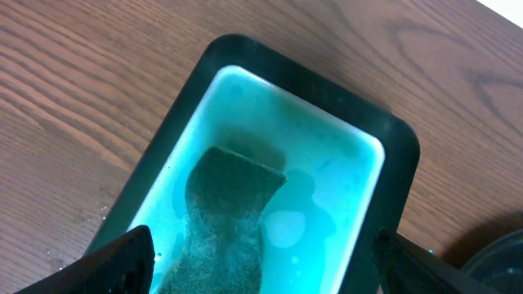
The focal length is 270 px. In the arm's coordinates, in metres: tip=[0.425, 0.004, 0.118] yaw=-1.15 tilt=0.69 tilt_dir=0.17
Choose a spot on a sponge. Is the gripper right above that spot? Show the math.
Sponge: pixel (233, 220)
Going straight down, the gripper lands at: (234, 222)
Gap right in the image ≈ -0.001 m
Gap up in the image ≈ 0.002 m
Image right, in the arm's axes = (cos(yaw), sin(yaw)) = (cos(-1.15), sin(-1.15)) = (0.408, -0.913)
Image up, in the arm's axes = (-sin(yaw), cos(yaw)) = (0.913, 0.408)
Move = gap right × image right + gap up × image up = -0.001 × (0.408, -0.913) + 0.002 × (0.913, 0.408) = (0.001, 0.002) m
Goal = tip + move = (0.425, 0.004) + (0.001, 0.002) = (0.426, 0.006) m
Length of the move = √(0.001² + 0.002²) = 0.002 m
Lined up (within 0.02 m)? 0.002 < 0.02, so yes
